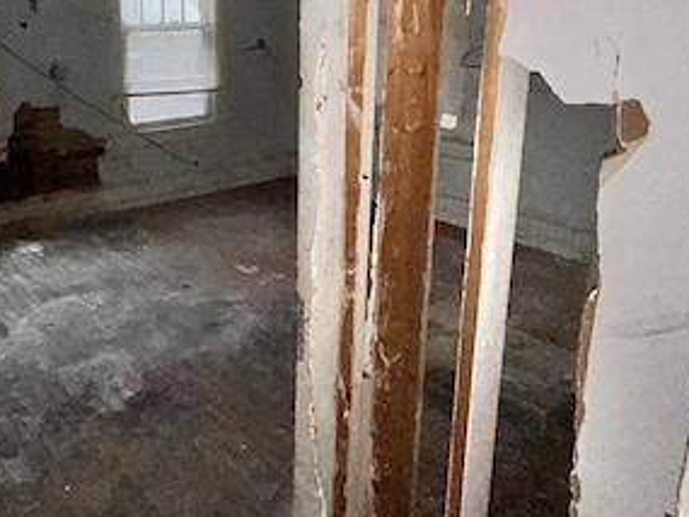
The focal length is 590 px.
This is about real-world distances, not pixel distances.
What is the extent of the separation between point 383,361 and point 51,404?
1.42 metres

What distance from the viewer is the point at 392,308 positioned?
1477 mm

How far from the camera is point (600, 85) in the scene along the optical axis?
0.82m

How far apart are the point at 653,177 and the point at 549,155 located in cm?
333

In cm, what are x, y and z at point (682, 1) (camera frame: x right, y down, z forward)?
(36, -29, 73)

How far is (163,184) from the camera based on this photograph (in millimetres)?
4511

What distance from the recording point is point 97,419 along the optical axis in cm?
216

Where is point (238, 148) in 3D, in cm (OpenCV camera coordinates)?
(-94, -96, 497)

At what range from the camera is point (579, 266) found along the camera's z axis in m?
3.89

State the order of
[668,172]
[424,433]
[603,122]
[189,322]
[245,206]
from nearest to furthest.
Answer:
[668,172]
[424,433]
[189,322]
[603,122]
[245,206]

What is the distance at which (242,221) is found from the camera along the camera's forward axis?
4297 millimetres

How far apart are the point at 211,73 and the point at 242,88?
0.35m

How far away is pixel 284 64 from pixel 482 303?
4.42 metres

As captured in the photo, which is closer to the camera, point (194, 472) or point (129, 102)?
point (194, 472)

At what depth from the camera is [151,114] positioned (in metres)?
4.30

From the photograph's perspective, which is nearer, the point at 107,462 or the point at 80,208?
the point at 107,462

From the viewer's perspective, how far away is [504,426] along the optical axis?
7.95ft

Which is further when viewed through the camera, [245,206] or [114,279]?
[245,206]

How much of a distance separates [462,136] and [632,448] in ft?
11.4

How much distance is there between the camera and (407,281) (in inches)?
57.5

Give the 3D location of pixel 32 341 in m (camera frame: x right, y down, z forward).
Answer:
(-1.44, 0.39, 2.56)

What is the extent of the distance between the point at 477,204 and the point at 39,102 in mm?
3551

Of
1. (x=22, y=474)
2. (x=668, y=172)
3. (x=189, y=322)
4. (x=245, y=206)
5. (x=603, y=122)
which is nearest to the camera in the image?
(x=668, y=172)
